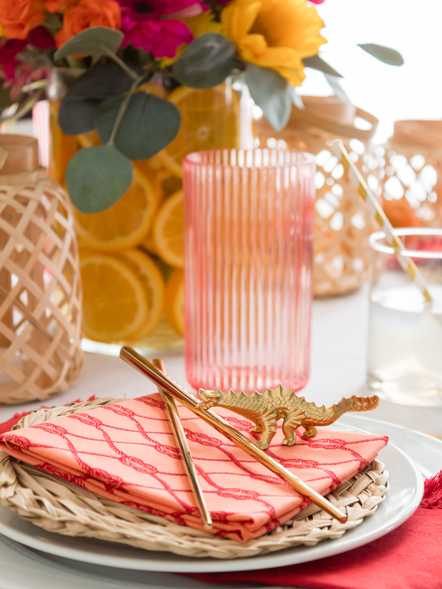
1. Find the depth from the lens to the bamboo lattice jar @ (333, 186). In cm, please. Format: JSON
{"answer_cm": 81.3}
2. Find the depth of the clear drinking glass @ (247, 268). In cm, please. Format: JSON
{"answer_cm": 62.1}
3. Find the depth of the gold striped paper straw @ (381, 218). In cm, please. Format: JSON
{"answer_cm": 63.0}
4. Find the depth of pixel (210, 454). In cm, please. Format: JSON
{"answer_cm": 48.2}
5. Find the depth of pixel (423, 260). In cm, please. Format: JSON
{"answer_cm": 61.4}
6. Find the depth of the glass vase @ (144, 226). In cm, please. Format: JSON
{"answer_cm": 67.8}
